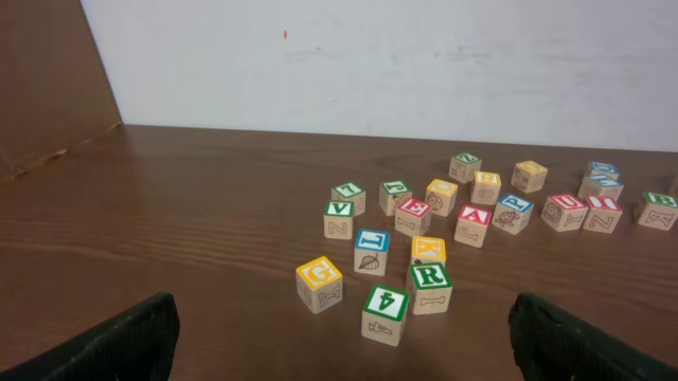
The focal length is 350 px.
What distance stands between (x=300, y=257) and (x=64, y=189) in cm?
36.6

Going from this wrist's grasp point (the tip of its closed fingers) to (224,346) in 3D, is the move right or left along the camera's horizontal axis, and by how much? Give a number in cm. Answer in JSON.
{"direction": "left", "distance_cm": 9.0}

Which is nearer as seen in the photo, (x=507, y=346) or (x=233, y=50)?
(x=507, y=346)

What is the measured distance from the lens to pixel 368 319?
26.1 cm

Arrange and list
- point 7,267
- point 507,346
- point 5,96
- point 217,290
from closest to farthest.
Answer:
point 507,346
point 217,290
point 7,267
point 5,96

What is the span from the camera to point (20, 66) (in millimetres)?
504

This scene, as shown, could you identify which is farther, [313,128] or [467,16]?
[313,128]

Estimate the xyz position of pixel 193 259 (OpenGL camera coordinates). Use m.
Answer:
(-0.150, -0.070, -0.348)

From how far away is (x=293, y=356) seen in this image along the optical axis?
10.18 inches

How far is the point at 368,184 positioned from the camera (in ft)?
1.556

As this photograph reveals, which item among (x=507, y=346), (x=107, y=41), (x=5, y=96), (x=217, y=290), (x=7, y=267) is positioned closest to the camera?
(x=507, y=346)

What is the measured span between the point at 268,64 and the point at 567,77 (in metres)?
0.476

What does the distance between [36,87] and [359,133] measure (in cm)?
51.8

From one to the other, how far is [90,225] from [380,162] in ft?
1.271

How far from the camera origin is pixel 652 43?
1.586 feet

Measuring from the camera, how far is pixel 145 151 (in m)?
0.574

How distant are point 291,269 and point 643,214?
398 millimetres

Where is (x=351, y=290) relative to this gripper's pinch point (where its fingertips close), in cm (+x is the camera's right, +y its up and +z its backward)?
(1.0, -5.7, -21.8)

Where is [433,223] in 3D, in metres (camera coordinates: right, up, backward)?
(0.107, -0.038, -0.398)

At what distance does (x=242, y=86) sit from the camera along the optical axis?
0.612m

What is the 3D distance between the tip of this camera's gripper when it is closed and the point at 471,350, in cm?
21.4

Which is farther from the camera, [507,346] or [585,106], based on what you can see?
[585,106]

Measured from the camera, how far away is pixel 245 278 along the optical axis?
0.326 meters

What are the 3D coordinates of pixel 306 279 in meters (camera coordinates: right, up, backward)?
(-0.029, -0.073, -0.284)

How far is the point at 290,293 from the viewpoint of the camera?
31.1 cm

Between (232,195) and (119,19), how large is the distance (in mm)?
405

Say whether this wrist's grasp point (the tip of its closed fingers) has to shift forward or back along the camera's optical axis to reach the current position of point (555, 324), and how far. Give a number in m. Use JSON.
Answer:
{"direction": "back", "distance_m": 0.019}
